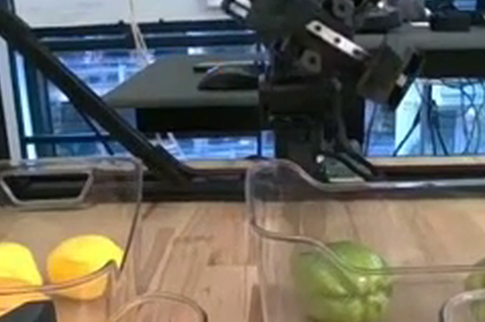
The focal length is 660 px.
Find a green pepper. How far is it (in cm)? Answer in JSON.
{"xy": [339, 276], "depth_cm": 44.9}
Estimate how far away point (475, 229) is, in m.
0.67
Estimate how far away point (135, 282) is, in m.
0.58
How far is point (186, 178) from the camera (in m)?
0.79
